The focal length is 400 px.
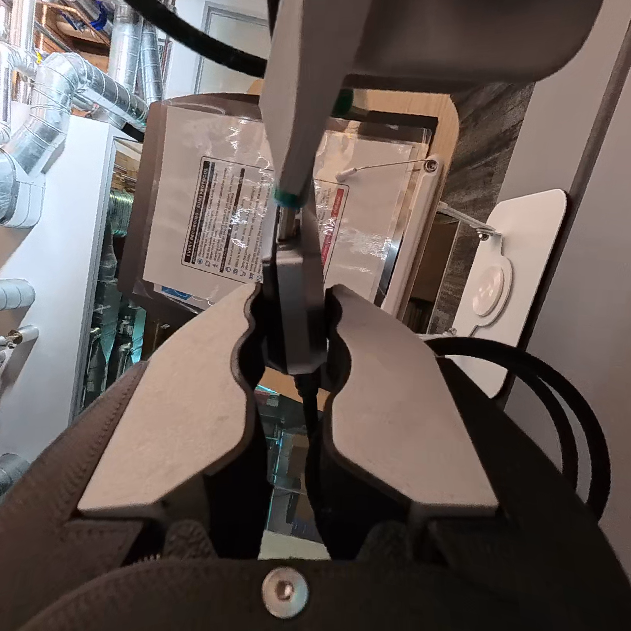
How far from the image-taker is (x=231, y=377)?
87mm

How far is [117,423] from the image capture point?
0.075m

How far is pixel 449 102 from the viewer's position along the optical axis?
371mm

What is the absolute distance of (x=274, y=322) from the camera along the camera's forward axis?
11.8 centimetres

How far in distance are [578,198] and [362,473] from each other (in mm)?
409

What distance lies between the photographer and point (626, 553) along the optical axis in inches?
9.59

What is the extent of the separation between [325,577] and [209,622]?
0.015 meters

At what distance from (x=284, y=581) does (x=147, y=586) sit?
1.7 centimetres

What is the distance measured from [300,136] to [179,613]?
0.087 meters

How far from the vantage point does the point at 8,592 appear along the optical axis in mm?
50

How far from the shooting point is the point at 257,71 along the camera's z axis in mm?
118

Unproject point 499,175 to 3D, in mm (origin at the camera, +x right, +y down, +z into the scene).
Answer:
(1041, -795, 2310)

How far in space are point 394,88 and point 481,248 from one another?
0.457 m

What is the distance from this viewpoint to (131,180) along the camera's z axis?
387.3 cm

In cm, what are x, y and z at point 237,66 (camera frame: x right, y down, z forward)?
(-2.3, -7.3, 11.6)

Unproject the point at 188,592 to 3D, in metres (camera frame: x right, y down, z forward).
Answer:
(-0.016, 0.035, 0.049)

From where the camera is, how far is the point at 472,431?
78 mm
